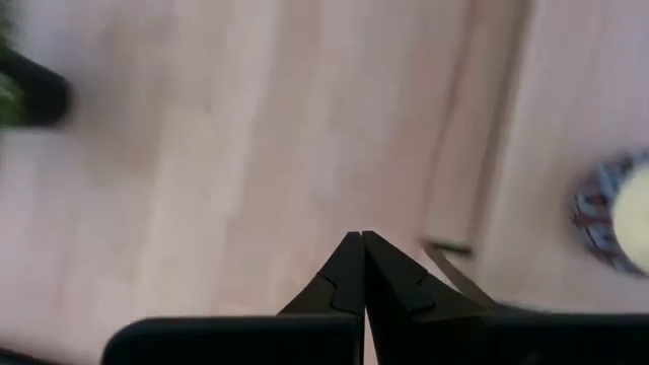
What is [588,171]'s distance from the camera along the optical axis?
0.587 ft

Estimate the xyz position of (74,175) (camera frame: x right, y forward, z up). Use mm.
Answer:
(-280, 360, 11)

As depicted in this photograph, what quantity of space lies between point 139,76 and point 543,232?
39.1 cm

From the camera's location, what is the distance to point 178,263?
354mm

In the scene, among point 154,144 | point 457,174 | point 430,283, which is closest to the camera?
point 430,283

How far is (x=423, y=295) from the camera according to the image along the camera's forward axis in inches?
2.53

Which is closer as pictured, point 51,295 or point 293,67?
point 293,67

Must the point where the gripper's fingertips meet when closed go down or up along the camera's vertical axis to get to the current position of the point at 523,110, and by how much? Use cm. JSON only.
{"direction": "up", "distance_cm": 6.1}

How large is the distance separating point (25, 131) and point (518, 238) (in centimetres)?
48.7

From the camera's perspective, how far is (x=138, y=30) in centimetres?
34.8

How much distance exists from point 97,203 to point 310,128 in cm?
25.0

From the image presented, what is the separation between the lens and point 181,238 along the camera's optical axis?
353 mm

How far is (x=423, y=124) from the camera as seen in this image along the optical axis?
0.327 metres

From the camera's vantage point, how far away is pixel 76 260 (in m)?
0.364

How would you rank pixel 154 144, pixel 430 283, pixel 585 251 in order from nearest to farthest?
pixel 430 283
pixel 585 251
pixel 154 144

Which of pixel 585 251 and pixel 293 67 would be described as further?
pixel 293 67

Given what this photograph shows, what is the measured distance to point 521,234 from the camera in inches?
7.20

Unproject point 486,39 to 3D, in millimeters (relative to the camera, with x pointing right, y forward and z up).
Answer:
(156, 318, 143)

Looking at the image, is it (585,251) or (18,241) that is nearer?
(585,251)

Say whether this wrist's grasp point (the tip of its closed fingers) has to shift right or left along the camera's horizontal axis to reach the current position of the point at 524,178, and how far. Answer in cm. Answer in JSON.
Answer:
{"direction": "right", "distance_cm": 10.0}

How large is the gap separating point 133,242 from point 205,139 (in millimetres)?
140

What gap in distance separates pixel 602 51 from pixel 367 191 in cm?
20.7

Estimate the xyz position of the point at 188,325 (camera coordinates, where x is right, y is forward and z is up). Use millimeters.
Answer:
(-15, 36, -16)

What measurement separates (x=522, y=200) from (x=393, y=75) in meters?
0.192

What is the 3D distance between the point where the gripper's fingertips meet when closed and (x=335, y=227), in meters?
0.230

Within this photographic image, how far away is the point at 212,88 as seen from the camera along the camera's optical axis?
0.343 metres

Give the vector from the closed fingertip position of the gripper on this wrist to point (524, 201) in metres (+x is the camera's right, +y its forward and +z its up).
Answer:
(0.101, 0.073, 0.010)
